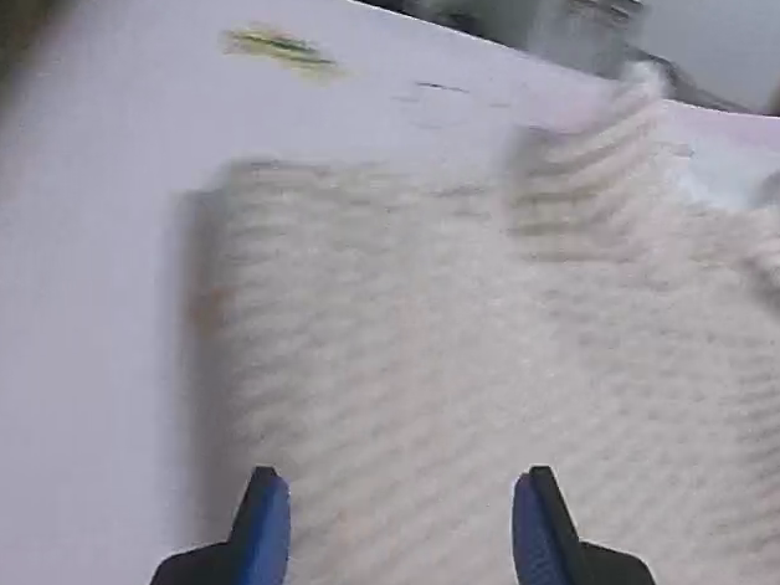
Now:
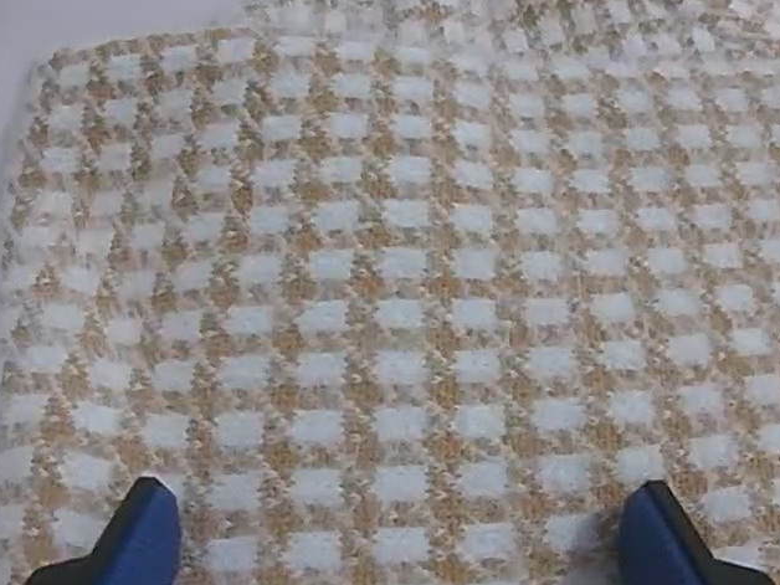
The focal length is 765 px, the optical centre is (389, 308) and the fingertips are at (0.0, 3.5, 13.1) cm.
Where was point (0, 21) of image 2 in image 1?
[130, 106]
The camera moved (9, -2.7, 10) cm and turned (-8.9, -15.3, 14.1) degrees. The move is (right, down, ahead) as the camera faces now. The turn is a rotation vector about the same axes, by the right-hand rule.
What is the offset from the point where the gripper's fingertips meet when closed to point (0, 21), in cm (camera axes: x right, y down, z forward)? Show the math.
Match in image 1: (130, 106)
Lens distortion: too large to triangulate
Estimated depth ≈ 23.0 cm
Right of the camera ≈ -13.7 cm
Down from the camera ≈ -10.1 cm
Offset = (right, down, depth) − fingertips = (-13.7, -10.1, 23.0) − (0.0, 3.5, 13.1) = (-13.7, -13.6, 9.9) cm
Would closing now pinch that exact spot? no
